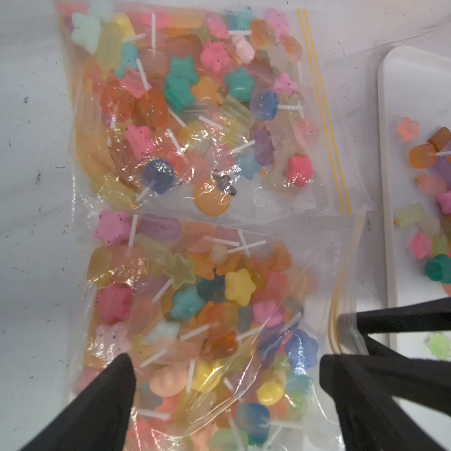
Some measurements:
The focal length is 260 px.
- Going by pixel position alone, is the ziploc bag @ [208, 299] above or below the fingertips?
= above
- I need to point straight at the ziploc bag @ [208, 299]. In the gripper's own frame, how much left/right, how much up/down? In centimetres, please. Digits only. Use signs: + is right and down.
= [-1.9, 2.9]
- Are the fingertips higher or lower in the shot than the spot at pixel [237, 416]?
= higher
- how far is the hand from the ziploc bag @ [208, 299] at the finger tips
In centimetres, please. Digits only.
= 7.5
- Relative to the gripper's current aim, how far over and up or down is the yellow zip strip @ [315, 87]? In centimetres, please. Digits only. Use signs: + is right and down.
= [6.9, -8.7]
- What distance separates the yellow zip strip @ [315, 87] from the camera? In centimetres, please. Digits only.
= 22.8
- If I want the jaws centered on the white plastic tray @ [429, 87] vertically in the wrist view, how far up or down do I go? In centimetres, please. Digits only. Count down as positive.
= -8.7
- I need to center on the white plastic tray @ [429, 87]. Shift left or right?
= right
